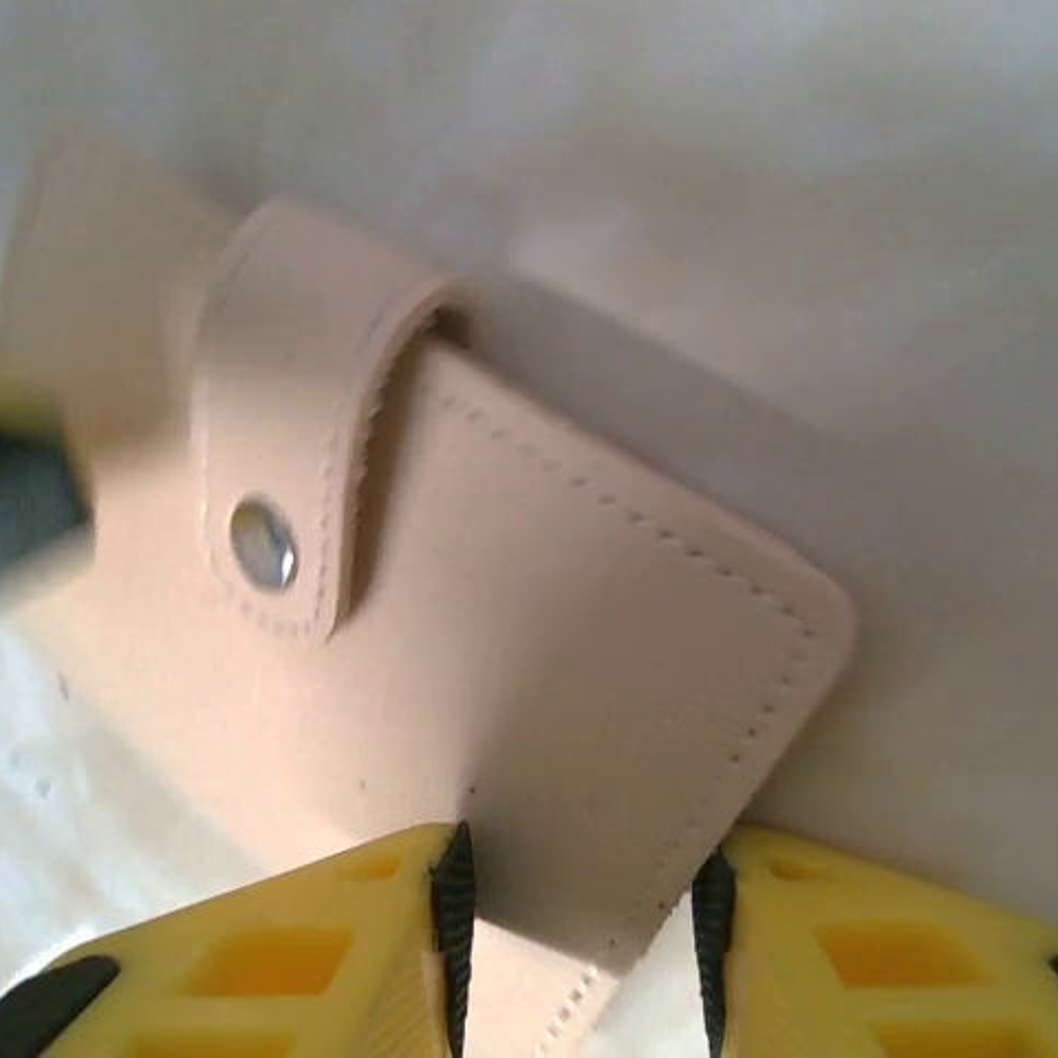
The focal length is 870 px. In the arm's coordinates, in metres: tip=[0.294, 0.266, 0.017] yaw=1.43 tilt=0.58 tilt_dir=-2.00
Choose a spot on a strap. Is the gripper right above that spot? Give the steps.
Strap: at (305, 441)
Where the gripper would land: (585, 866)
Error right in the image ~ -0.024 m
Error up in the image ~ 0.046 m
Image right, in the arm's axes = (cos(yaw), sin(yaw)) = (cos(1.43), sin(1.43)) = (0.140, 0.990)
Image up, in the arm's axes = (-sin(yaw), cos(yaw)) = (-0.990, 0.140)
Move = error right * image right + error up * image up = -0.024 * (0.140, 0.990) + 0.046 * (-0.990, 0.140) = (-0.049, -0.017) m
Target = tip + move = (0.294, 0.266) + (-0.049, -0.017) = (0.245, 0.249) m
Distance to move = sqrt((-0.049)**2 + (-0.017)**2) = 0.052 m
Lined up (within 0.02 m)? 0.052 >= 0.02, so no
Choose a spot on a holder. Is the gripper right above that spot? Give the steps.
Holder: at (558, 642)
Where the gripper would land: (585, 866)
Error right in the image ~ 0.000 m
Error up in the image ~ 0.028 m
Image right, in the arm's axes = (cos(yaw), sin(yaw)) = (cos(1.43), sin(1.43)) = (0.140, 0.990)
Image up, in the arm's axes = (-sin(yaw), cos(yaw)) = (-0.990, 0.140)
Move = error right * image right + error up * image up = 0.000 * (0.140, 0.990) + 0.028 * (-0.990, 0.140) = (-0.028, 0.004) m
Target = tip + move = (0.294, 0.266) + (-0.028, 0.004) = (0.266, 0.270) m
Distance to move = sqrt((-0.028)**2 + 0.004**2) = 0.028 m
Lined up (within 0.02 m)? 0.028 >= 0.02, so no
